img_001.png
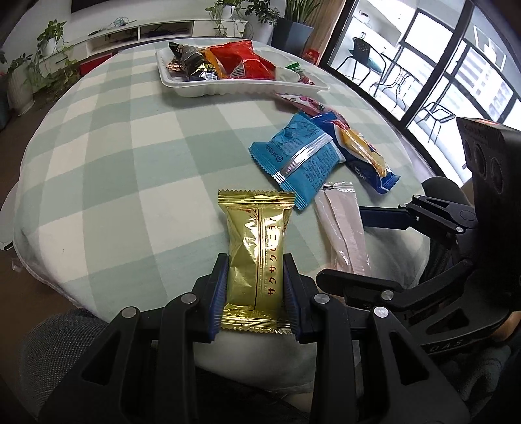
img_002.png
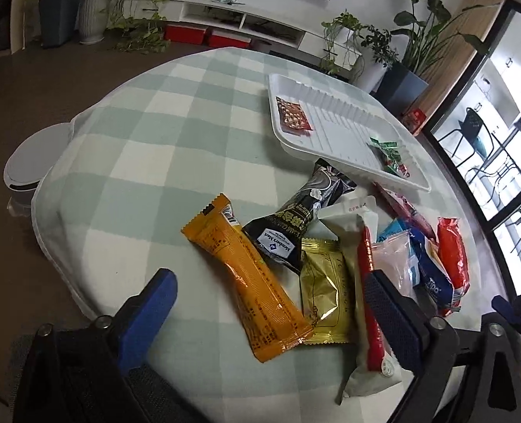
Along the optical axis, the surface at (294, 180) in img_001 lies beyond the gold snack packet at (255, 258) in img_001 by 73 mm.
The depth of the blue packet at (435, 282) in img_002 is 213 mm.
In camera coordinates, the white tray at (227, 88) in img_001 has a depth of 253 mm.
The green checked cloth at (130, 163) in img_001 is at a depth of 170 mm.
